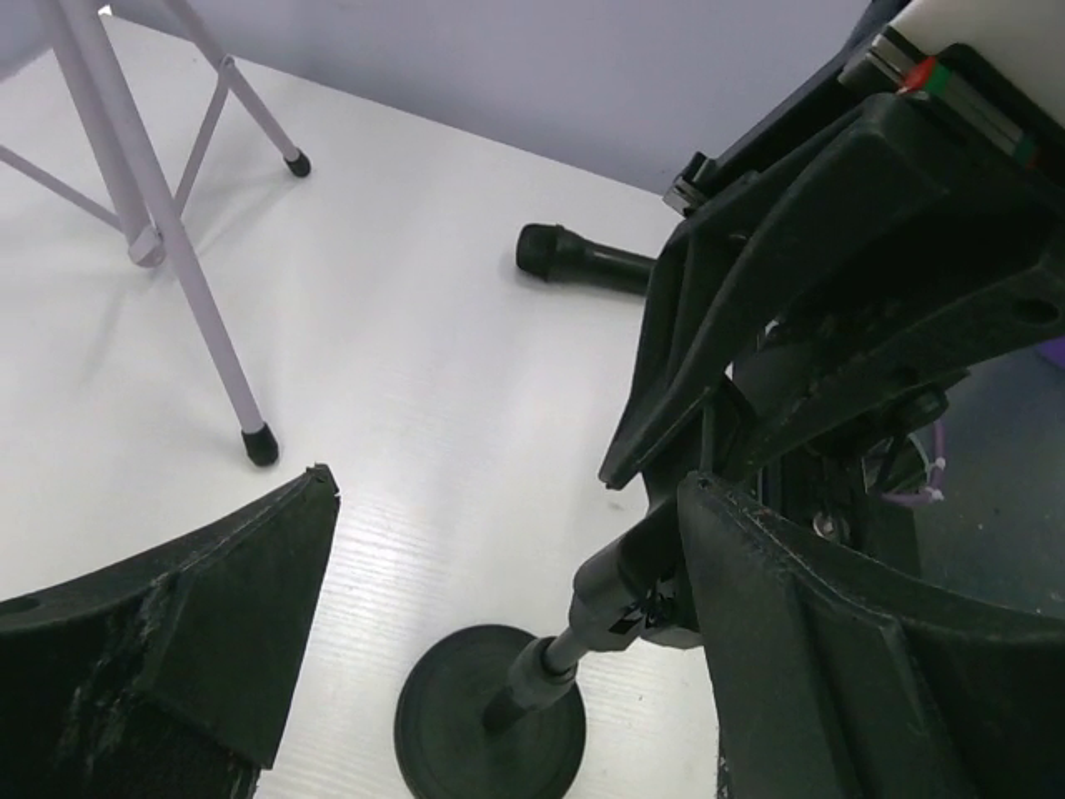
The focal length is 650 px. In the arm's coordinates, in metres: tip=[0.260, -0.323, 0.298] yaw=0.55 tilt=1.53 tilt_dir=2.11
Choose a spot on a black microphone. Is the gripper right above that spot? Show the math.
Black microphone: pixel (583, 257)
Spot straight below the gripper: (424, 731)
Gap right in the picture ≈ 0.096 m
Gap up in the picture ≈ 0.375 m
Picture right, in the arm's axes = (cos(yaw), sin(yaw)) = (cos(0.55), sin(0.55)) = (0.853, 0.523)
Picture up, in the arm's axes = (-sin(yaw), cos(yaw)) = (-0.523, 0.853)
Move = gap right × picture right + gap up × picture up = 0.096 × (0.853, 0.523) + 0.375 × (-0.523, 0.853) = (-0.114, 0.370) m
New position = tip + move = (0.260, -0.323) + (-0.114, 0.370) = (0.146, 0.047) m
Distance to move = √((-0.114)² + 0.370²) = 0.387 m
Lined up (within 0.02 m)? 0.387 ≥ 0.02, so no
